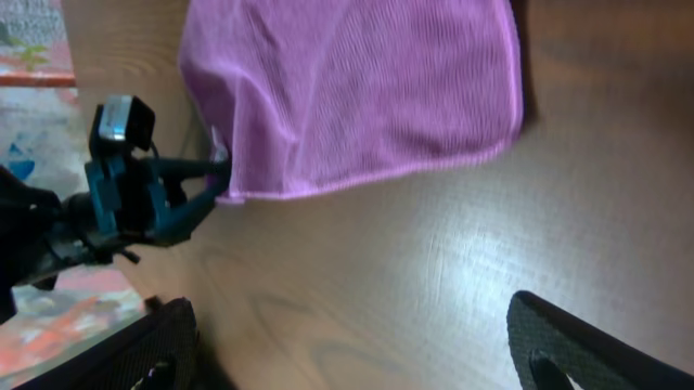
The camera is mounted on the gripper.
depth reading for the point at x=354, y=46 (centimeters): 20
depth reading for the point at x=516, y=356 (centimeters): 8
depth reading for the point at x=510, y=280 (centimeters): 16
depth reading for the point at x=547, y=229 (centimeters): 15
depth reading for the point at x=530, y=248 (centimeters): 15
